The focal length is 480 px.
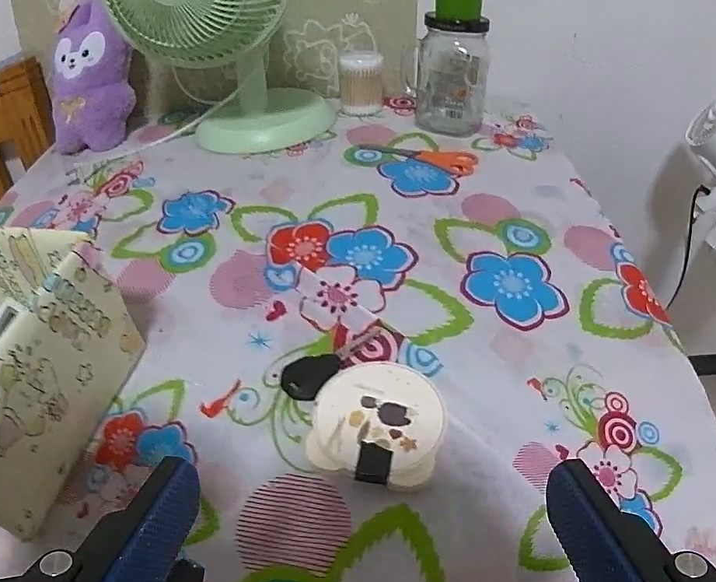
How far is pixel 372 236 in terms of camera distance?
0.39 meters

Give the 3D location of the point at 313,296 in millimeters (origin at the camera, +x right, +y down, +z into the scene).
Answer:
(-31, 4, 336)

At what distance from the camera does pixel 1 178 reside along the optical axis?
2.151ft

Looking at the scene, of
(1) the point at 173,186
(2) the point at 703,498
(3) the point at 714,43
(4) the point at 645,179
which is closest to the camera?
(2) the point at 703,498

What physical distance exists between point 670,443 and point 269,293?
0.29 meters

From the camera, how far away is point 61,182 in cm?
50.5

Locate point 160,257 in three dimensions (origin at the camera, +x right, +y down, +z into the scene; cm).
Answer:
(-16.4, -3.0, 37.5)

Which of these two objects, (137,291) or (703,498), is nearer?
(703,498)

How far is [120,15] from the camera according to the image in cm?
39.7

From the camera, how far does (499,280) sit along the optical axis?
34.5cm

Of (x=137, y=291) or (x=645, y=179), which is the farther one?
(x=645, y=179)

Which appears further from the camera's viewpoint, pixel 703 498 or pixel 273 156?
pixel 273 156

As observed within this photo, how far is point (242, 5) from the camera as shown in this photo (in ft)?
1.21

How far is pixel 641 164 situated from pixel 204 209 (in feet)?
2.26

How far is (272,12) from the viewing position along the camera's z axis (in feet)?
1.28

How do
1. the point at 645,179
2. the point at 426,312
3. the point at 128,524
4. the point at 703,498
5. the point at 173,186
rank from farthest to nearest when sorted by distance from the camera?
the point at 645,179 → the point at 173,186 → the point at 426,312 → the point at 703,498 → the point at 128,524

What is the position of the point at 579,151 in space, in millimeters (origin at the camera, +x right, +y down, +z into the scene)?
(350, -229, 687)

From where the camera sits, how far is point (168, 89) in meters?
0.62

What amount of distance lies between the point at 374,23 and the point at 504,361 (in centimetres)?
49.9

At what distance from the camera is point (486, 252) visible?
371 mm

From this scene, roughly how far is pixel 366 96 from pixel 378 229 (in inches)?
10.39

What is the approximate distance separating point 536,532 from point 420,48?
1.617 ft

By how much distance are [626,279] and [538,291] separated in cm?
8.7
